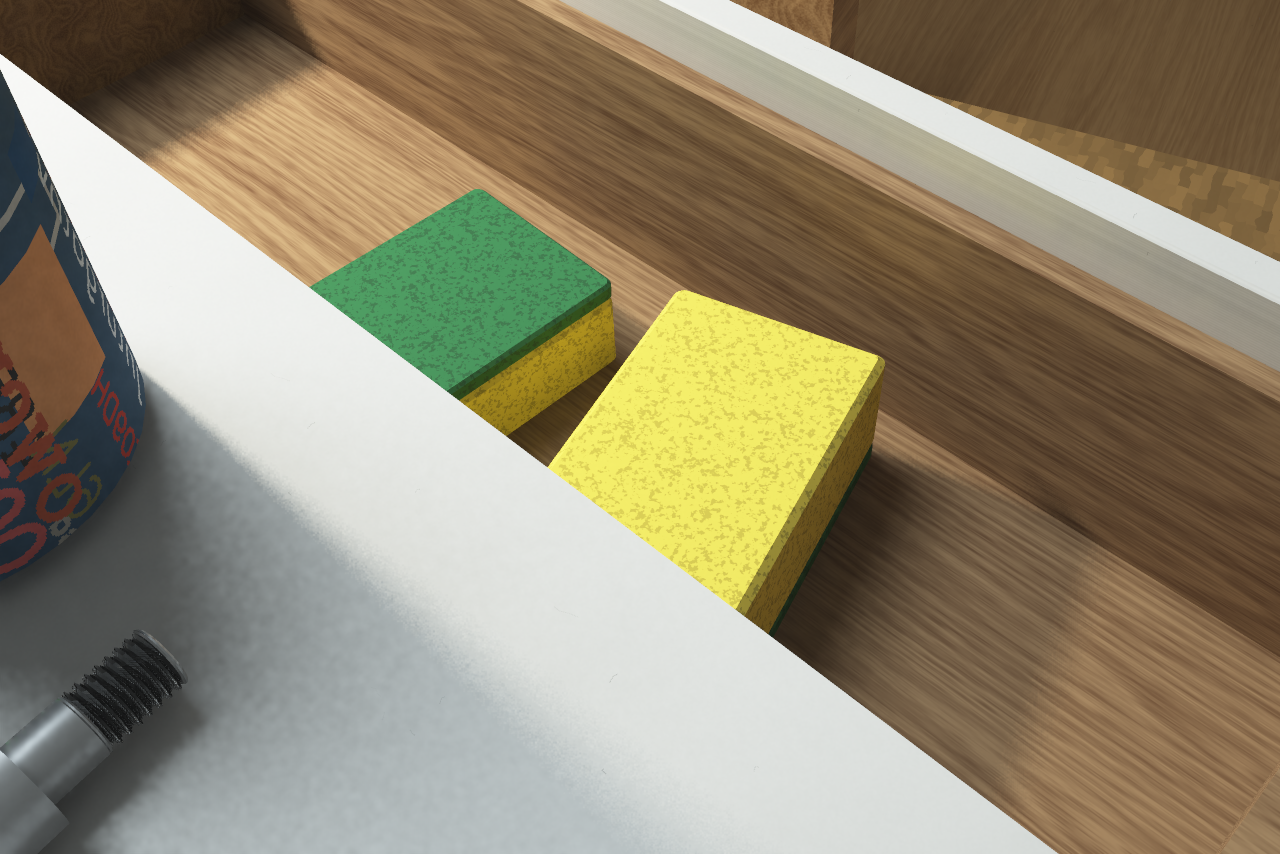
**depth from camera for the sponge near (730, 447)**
Roughly 32.6 cm.

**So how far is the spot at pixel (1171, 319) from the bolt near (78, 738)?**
Roughly 23.8 cm.

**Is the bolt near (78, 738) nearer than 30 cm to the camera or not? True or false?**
True.

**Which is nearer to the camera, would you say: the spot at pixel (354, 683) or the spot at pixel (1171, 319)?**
The spot at pixel (354, 683).

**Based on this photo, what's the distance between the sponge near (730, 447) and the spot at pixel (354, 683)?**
Roughly 13.5 cm.

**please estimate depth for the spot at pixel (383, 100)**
Roughly 49.1 cm.

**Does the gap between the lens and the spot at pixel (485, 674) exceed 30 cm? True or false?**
False.

